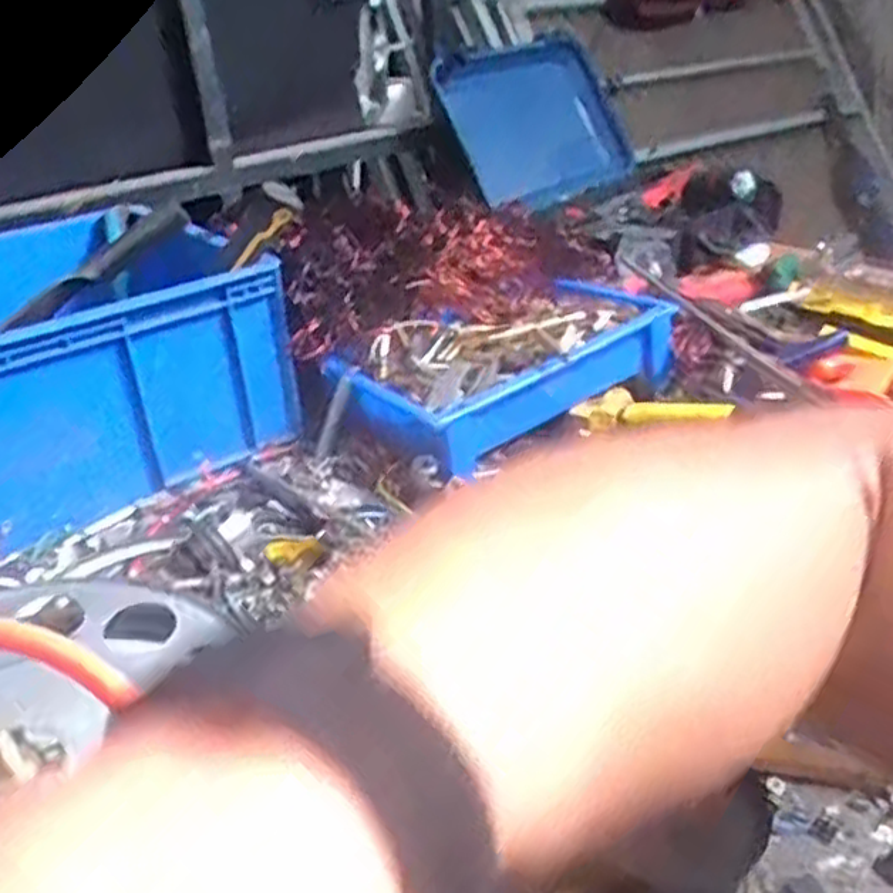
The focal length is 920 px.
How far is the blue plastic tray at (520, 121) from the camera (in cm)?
165.8
